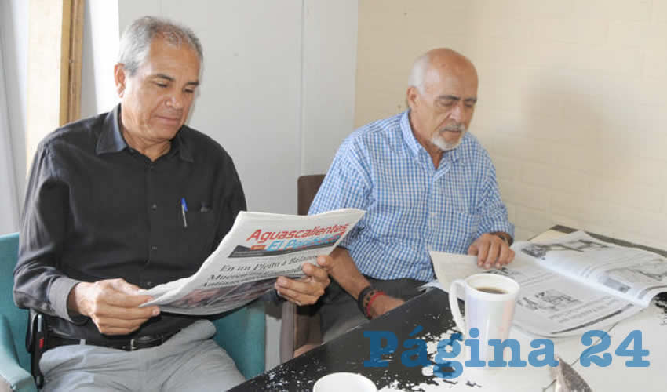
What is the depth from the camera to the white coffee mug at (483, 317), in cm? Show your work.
Opposite edges: (485, 273), (485, 362)
Physical size parallel to the image plane ≈ 17.1 cm
Apparent size = 362 - 273 = 89 px
Focal length ≈ 590 px
Depth = focal length * physical size / apparent size = 590 * 17.1 / 89 = 113.4 cm
